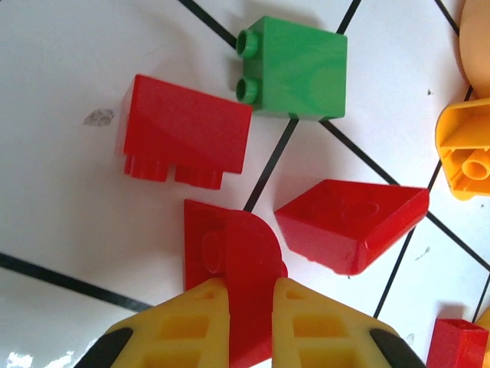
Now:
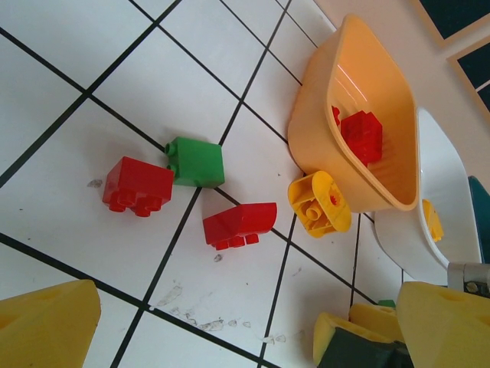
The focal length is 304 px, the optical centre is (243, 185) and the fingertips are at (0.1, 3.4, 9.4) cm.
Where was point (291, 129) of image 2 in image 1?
[473, 3]
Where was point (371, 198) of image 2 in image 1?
out of view
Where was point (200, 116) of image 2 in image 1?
out of view
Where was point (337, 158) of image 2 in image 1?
out of view
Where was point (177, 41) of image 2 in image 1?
out of view
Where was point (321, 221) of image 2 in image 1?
[486, 183]
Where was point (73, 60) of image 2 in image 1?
out of view
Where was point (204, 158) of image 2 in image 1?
[309, 65]
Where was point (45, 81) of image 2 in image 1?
out of view
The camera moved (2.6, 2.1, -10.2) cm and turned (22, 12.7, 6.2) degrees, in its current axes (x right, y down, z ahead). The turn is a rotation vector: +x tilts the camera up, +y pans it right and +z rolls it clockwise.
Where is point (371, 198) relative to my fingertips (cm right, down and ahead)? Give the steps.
Same point in image 1: out of view, so can't triangulate
Depth: about 30.2 cm
Right of the camera = (x - centre x) * depth / focal length = (371 - 243) * 30.2 / 304 = 12.7 cm
Down from the camera = (y - centre y) * depth / focal length = (198 - 185) * 30.2 / 304 = 1.3 cm
Offset = (right, down, depth) - fingertips = (12.7, 1.3, 30.2) - (0.1, 3.4, 9.4) = (12.6, -2.1, 20.8) cm
Between the fingers? no
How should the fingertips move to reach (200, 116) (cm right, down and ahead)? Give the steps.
Same point in image 1: out of view, so can't triangulate
Depth: about 25.6 cm
Right of the camera = (x - centre x) * depth / focal length = (200 - 243) * 25.6 / 304 = -3.6 cm
Down from the camera = (y - centre y) * depth / focal length = (116 - 185) * 25.6 / 304 = -5.8 cm
Offset = (right, down, depth) - fingertips = (-3.6, -5.8, 25.6) - (0.1, 3.4, 9.4) = (-3.7, -9.2, 16.2) cm
Between the fingers? no
